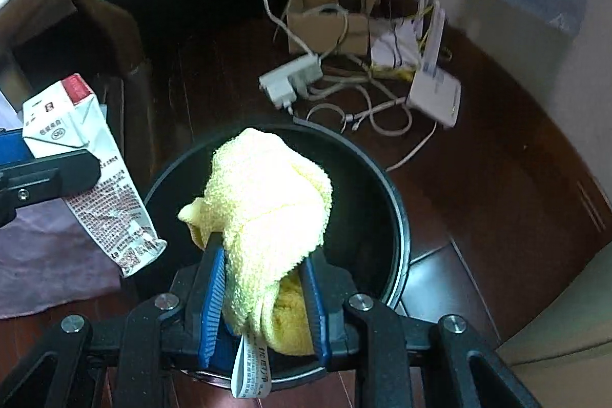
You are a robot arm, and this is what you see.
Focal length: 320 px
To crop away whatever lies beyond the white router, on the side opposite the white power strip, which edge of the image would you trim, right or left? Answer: right
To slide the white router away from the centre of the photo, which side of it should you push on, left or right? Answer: left
